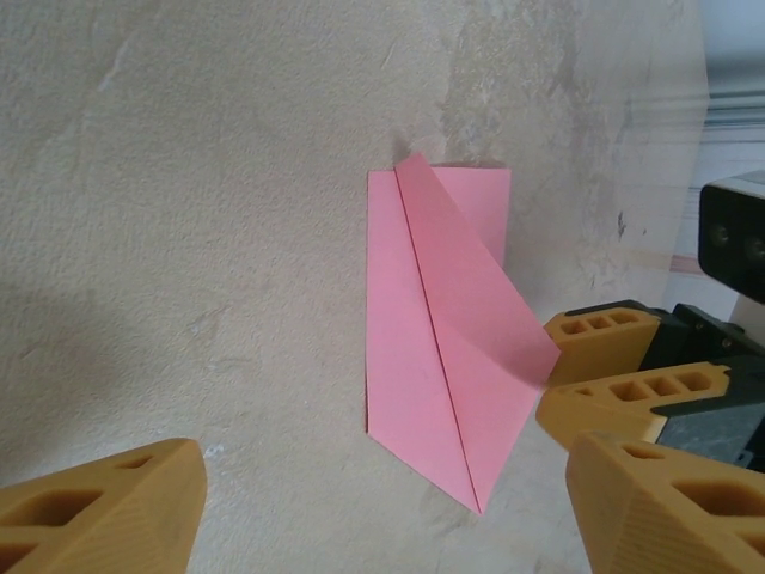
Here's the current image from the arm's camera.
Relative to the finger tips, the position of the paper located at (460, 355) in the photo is higher.
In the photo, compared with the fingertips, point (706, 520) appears lower.
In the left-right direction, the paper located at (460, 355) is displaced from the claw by 3.5 cm to the right.
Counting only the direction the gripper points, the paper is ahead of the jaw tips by 10.2 cm.
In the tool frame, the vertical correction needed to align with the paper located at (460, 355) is 4.7 cm down.
